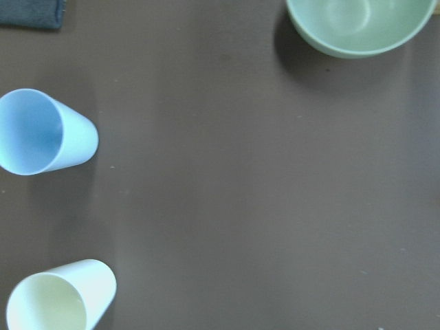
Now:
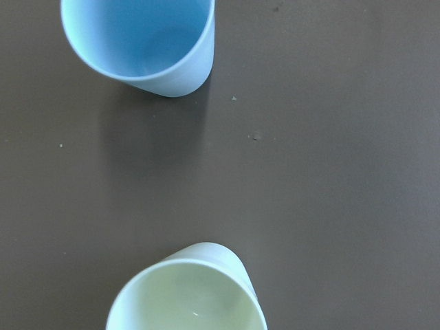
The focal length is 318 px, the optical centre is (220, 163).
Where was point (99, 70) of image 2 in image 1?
[6, 168]
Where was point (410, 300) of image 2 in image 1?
[213, 301]
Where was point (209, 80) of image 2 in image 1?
[97, 153]
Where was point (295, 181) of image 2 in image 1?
[147, 222]
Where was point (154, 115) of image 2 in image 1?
[62, 175]
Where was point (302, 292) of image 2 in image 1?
[149, 292]
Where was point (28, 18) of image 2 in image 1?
out of view
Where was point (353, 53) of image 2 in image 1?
[186, 142]
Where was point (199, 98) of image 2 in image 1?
[91, 166]
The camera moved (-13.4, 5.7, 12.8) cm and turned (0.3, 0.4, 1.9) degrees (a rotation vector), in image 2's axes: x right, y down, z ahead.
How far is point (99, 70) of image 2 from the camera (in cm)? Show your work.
In image 1: (6, 168)
Lens distortion: small
Corrected for the turn = (6, 168) rotated by (-0.3, -0.4, -1.9) degrees = (3, 177)
Disparity in y = 177 - 70 = 107 px
Pixels from centre = 177 - 163 = 14 px
Depth = (focal length · move down - pixels from centre · move ahead) / disparity = (318 · 5.7 - 14 · 12.8) / 107 = (1812.6 - 179.2) / 107 = 1633.4 / 107 = 15.3 cm
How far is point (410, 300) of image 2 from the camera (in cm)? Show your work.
In image 1: (213, 301)
Lens distortion: small
Corrected for the turn = (213, 301) rotated by (-0.3, -0.4, -1.9) degrees = (215, 303)
Disparity in x = 215 - 410 = -195 px
Pixels from centre = 215 - 220 = -5 px
Depth = (focal length · move right - pixels from centre · move ahead) / disparity = (318 · (-13.4) - (-5) · 12.8) / (-195) = (-4261.2 - (-64)) / (-195) = -4197.2 / (-195) = 21.5 cm
